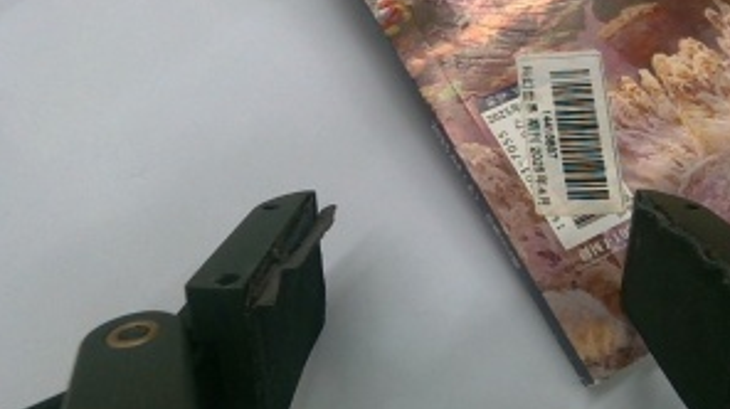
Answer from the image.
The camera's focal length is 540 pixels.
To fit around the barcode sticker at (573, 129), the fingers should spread 0.7 in.
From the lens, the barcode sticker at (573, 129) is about 4.3 in away.
